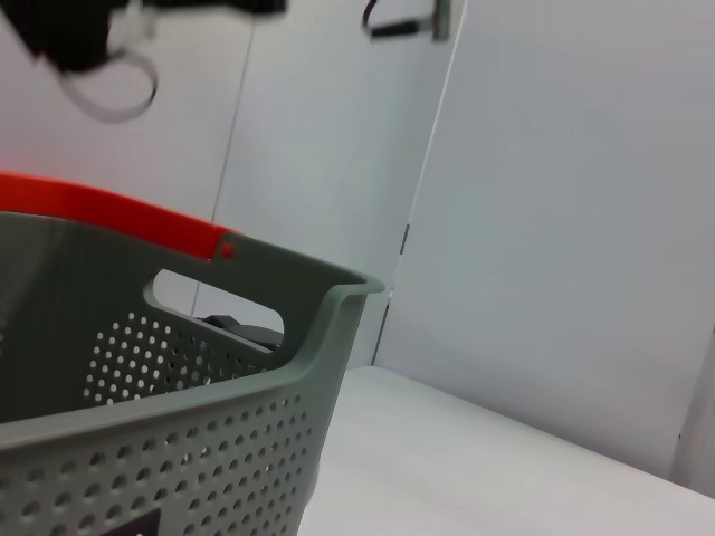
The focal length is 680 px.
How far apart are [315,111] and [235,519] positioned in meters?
0.485

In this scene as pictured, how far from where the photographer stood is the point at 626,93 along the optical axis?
822 millimetres

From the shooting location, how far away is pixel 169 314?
0.438 m

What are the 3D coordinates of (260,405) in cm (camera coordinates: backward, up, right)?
(-27.6, -5.4, -3.6)

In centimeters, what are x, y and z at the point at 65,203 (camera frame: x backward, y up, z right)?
(-44.9, 4.5, -18.6)

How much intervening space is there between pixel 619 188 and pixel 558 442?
0.312 metres

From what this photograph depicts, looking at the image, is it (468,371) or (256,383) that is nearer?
(256,383)

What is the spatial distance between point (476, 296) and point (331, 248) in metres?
0.225

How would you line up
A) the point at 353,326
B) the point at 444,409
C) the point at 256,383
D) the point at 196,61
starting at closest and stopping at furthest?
the point at 256,383
the point at 353,326
the point at 196,61
the point at 444,409

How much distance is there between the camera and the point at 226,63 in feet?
1.853

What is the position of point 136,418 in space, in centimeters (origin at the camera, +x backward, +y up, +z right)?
(-20.7, -4.4, -6.4)

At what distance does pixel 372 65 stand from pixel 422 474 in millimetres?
441

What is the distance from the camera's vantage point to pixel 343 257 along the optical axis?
31.98 inches

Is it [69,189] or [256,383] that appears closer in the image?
[256,383]

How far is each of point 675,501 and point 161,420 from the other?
64.1 cm

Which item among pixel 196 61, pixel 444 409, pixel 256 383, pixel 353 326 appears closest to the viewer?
pixel 256 383

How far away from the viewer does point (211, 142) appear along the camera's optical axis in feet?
1.880

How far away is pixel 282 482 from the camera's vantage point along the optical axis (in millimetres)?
316

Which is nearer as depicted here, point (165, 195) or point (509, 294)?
point (165, 195)

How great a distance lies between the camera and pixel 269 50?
608 millimetres

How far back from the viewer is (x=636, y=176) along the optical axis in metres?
0.816

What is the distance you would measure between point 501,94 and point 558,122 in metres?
0.083

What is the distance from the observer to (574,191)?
845 mm
